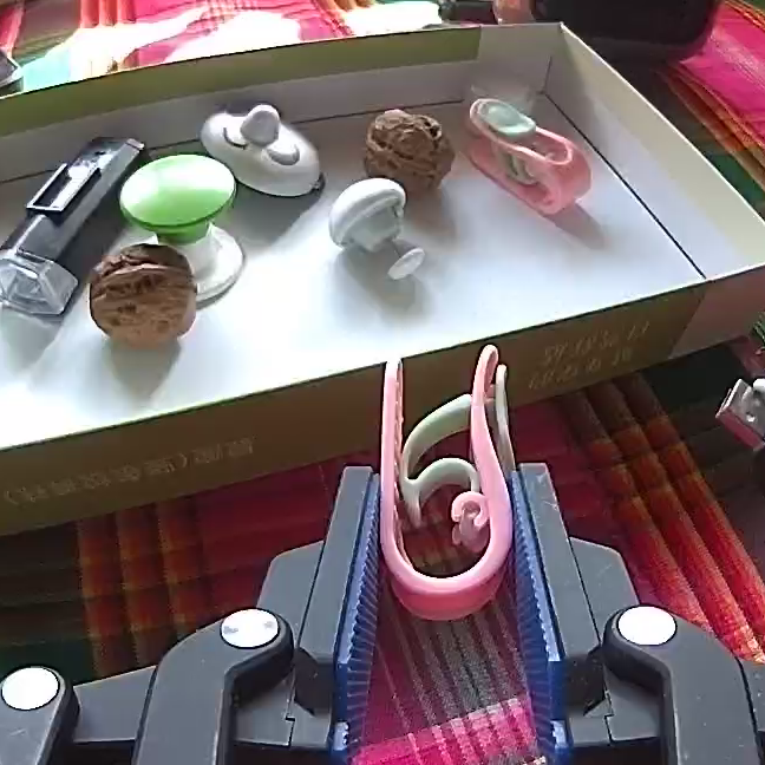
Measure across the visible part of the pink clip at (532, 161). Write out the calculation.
Actual size ≈ 4.9 cm
Edges: (468, 118), (583, 195)
Size in the image = √((583 − 468)² + (195 − 118)²) = 138 px
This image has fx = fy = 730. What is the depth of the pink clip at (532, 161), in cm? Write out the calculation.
Depth = focal length × actual size / size in the image = 730 × 4.9 / 138 = 25.9 cm
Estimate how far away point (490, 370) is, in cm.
13.2
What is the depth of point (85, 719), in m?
0.065
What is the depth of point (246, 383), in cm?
18.8
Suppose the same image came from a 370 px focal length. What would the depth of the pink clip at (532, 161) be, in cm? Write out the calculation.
Depth = focal length × actual size / size in the image = 370 × 4.9 / 138 = 13.1 cm
